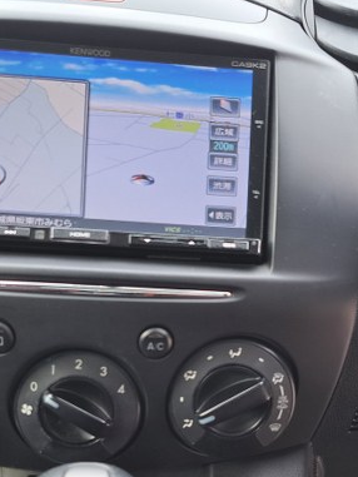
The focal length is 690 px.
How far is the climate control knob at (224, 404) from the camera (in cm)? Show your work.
Endpoints: (168, 398), (296, 398)
Physical size: about 5.8 cm
Apparent size = 296 - 168 = 128 px
Depth = focal length * physical size / apparent size = 690 * 5.8 / 128 = 31.3 cm
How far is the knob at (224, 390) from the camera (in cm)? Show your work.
Endpoints: (168, 398), (296, 398)
Physical size: about 5.8 cm
Apparent size = 296 - 168 = 128 px
Depth = focal length * physical size / apparent size = 690 * 5.8 / 128 = 31.3 cm
